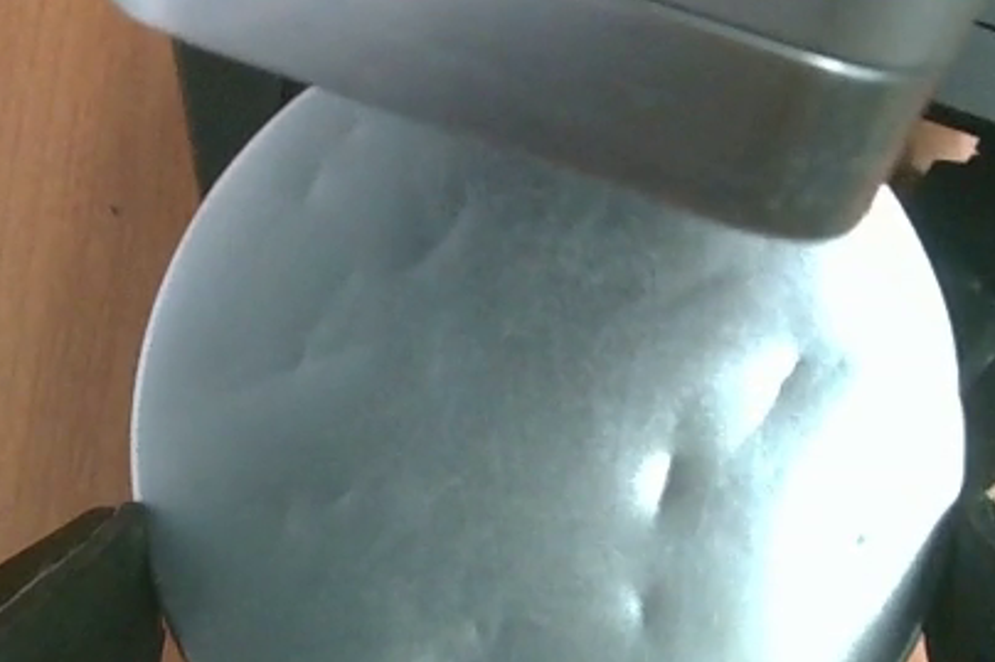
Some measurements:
> The round metal lid at pixel [547, 441] relative to the end effector axis, up/down, as seen from the wrist camera?
up by 1.4 cm
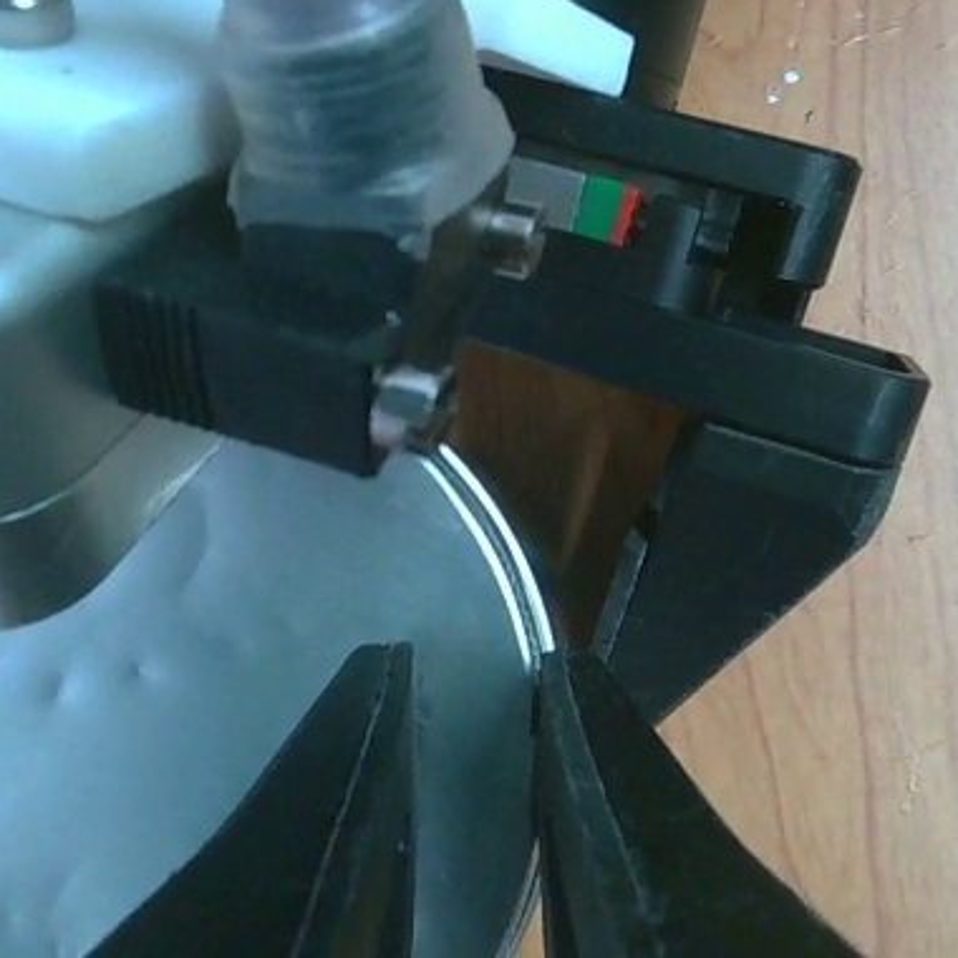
> The white plate at pixel [180, 719] relative to the end effector axis, up/down, as seen from the wrist camera?
down by 0.5 cm
